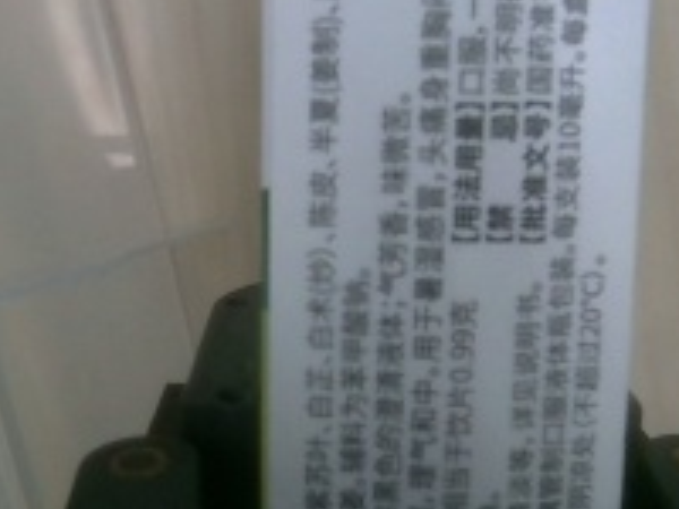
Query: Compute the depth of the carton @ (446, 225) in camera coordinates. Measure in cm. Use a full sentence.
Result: The estimated depth of the carton @ (446, 225) from the camera is 6.3 cm.
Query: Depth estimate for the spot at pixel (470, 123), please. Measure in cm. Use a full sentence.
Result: The spot at pixel (470, 123) has a depth from the camera of 6.2 cm.
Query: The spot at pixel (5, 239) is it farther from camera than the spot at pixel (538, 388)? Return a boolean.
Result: true
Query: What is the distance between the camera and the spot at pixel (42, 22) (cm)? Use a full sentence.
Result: In camera coordinates, the spot at pixel (42, 22) has a depth of 16.6 cm.
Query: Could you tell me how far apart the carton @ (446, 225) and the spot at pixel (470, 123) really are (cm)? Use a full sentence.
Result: The carton @ (446, 225) and the spot at pixel (470, 123) sit about 0.9 cm from each other.
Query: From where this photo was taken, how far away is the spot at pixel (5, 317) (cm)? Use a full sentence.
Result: From the lens, the spot at pixel (5, 317) is about 17.6 cm away.
